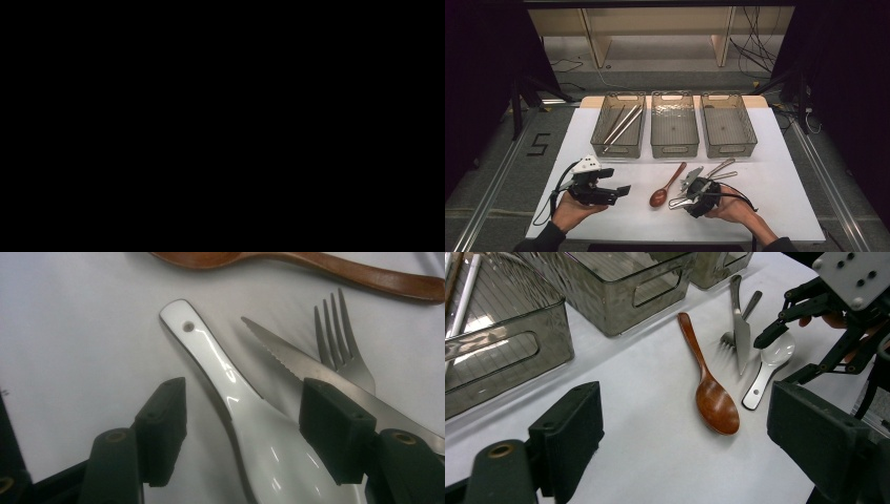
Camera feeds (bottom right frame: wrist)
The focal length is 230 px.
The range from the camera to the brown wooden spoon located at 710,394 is 0.235 m.
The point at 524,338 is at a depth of 0.253 m.
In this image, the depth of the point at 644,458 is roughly 0.204 m.
